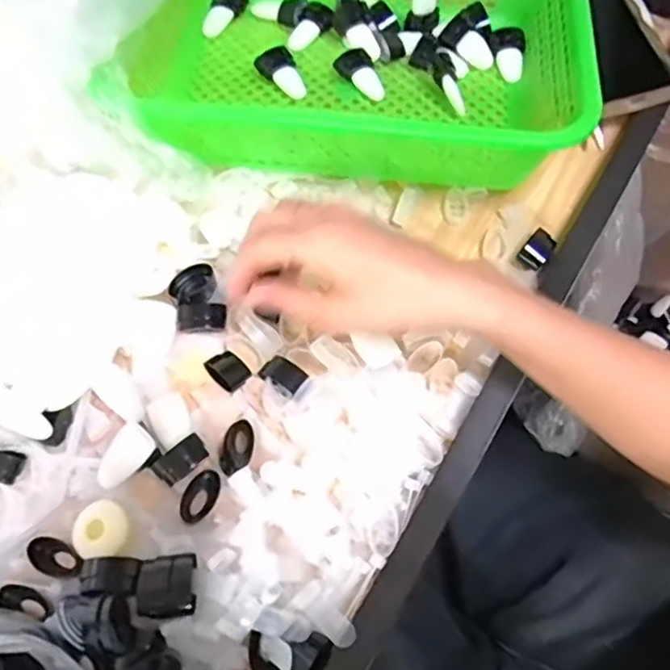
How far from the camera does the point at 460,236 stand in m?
0.50

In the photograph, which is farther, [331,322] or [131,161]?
[131,161]

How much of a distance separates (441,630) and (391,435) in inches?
6.60

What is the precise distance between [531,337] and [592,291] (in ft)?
0.59

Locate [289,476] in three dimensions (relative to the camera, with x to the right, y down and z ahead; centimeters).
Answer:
(-2.9, 8.9, 40.2)

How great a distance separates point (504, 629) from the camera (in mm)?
480

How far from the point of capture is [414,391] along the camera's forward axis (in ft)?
1.42

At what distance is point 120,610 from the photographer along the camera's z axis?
0.35m

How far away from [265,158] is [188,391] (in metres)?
0.19

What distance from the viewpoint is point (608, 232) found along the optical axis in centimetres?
52.1

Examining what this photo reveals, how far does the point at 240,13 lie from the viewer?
61.2 cm

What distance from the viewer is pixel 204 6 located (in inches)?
23.82

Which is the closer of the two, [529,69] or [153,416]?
[153,416]

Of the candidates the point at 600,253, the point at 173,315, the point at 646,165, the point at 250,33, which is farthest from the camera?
the point at 646,165

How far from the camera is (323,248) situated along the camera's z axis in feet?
1.15

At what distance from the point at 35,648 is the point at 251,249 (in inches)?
9.06

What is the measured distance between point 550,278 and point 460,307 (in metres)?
0.16

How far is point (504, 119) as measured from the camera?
54.9 cm

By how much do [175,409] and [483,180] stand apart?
0.941 feet

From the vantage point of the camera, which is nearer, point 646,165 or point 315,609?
point 315,609

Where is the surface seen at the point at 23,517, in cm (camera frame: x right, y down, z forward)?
(-18.7, 11.0, 38.5)

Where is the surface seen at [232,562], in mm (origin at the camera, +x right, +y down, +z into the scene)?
(-61, 134, 377)

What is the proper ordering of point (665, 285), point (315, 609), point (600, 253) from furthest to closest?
point (665, 285) > point (600, 253) > point (315, 609)
